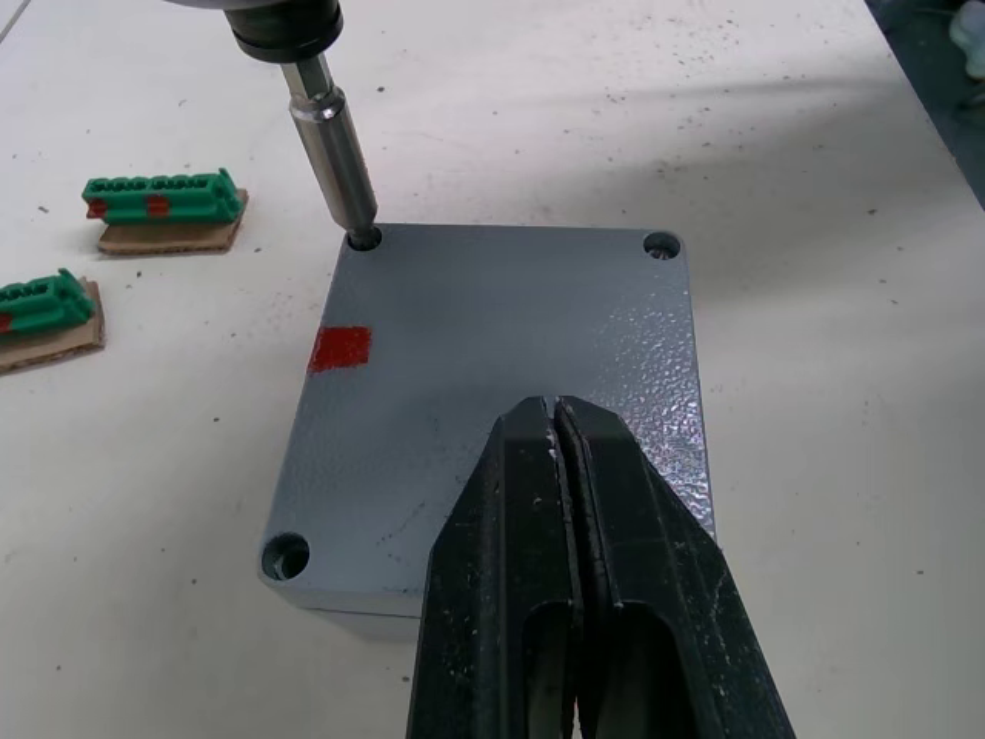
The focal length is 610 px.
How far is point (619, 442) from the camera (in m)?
0.083
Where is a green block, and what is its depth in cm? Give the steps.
Location: (182, 199)
Edge pixels: (83, 198), (237, 196)
Span in pixels = √((237 - 83)² + (198 - 196)²) = 154 px
Physical span ≈ 4.9 cm
Depth = focal length · physical span / span in pixels = 610 · 4.9 / 154 = 19.4 cm
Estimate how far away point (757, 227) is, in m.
0.203
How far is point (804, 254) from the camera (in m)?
0.196
